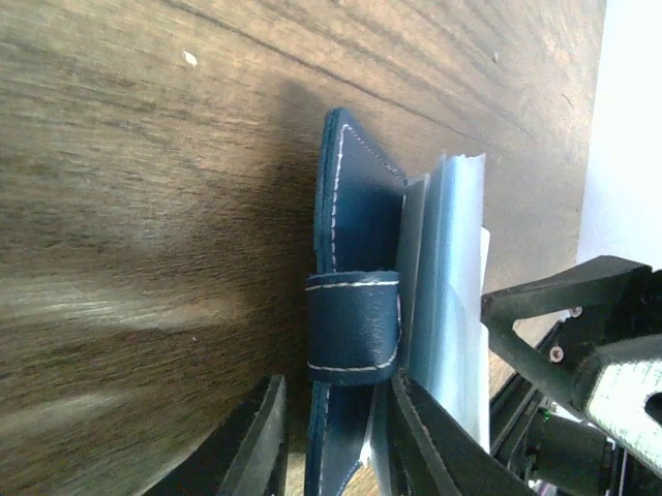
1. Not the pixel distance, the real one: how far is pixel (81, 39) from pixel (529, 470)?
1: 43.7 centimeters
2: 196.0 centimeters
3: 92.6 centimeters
1
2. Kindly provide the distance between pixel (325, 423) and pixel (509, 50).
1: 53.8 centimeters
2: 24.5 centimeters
2
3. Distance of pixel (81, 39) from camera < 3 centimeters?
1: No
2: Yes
1
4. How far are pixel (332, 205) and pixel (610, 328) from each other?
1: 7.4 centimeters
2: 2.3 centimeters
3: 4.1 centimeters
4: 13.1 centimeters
4
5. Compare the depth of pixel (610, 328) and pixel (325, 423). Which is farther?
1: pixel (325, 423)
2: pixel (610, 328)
2
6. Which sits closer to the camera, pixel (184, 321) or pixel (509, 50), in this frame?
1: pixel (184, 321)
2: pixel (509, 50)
1
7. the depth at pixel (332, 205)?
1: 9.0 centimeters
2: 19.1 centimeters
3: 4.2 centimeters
1
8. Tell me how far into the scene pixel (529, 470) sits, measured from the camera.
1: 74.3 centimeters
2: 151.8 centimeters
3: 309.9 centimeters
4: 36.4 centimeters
4
